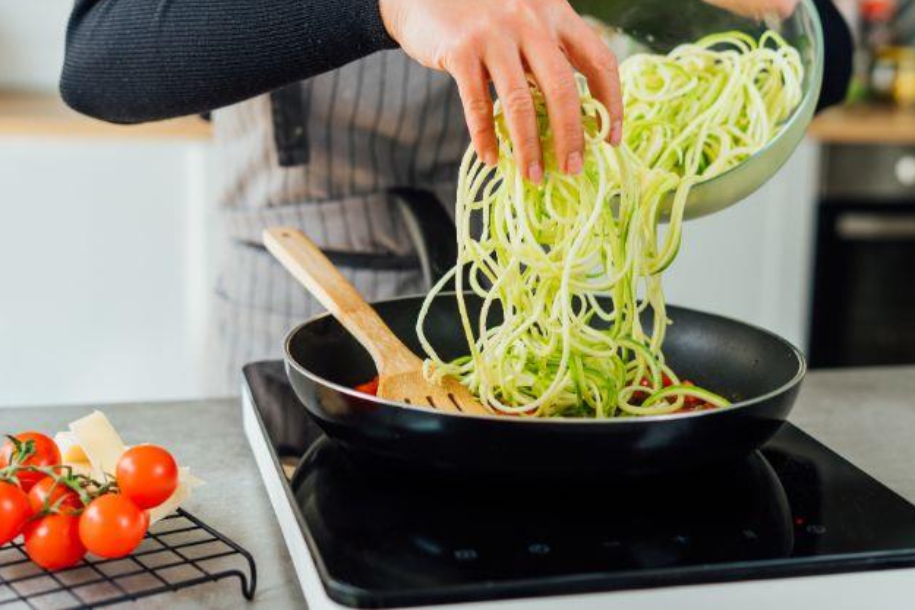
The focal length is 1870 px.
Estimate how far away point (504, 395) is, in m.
1.017
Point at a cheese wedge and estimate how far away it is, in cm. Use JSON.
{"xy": [104, 457], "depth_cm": 96.9}
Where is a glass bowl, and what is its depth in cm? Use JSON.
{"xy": [687, 18], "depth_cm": 123.6}
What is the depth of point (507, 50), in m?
0.914
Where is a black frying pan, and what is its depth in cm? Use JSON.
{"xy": [548, 439], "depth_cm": 89.5}
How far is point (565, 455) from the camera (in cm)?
90.1
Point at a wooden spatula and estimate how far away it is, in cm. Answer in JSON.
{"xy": [365, 325], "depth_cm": 105.1}
